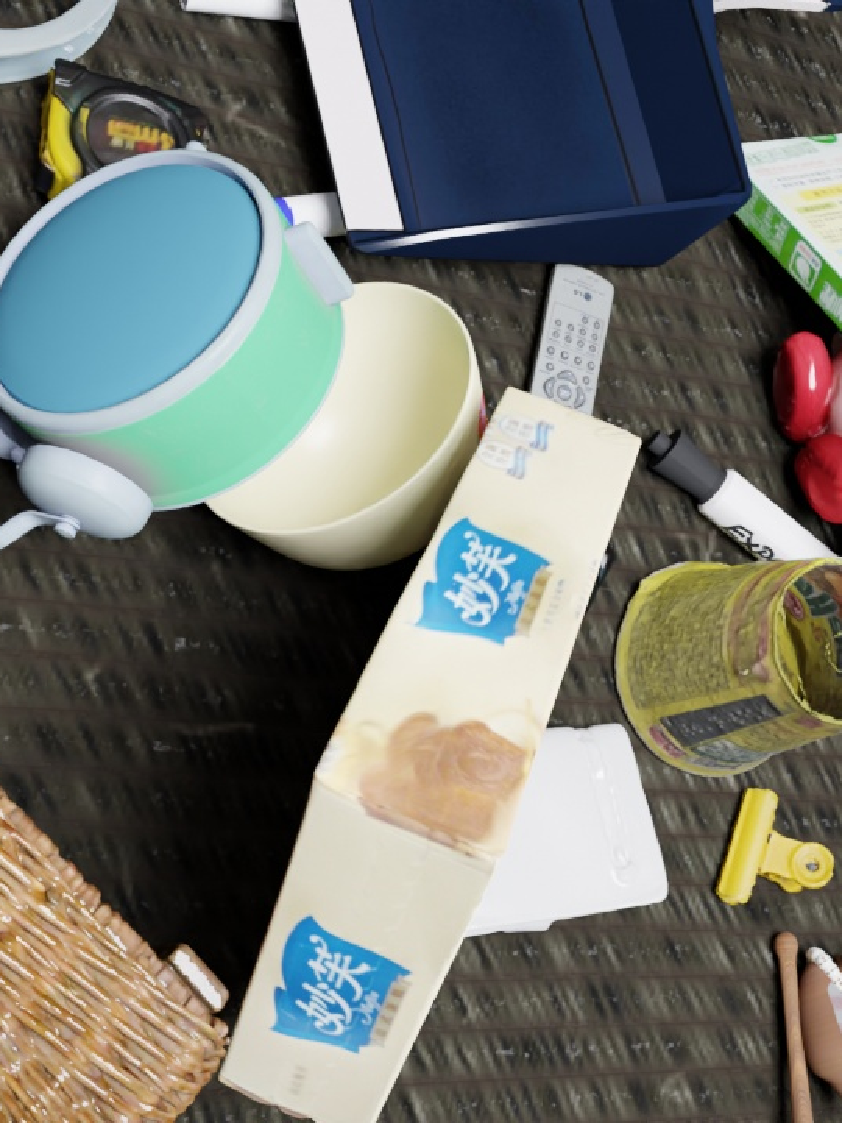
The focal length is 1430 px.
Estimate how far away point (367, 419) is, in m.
0.53
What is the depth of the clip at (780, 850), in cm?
64.9
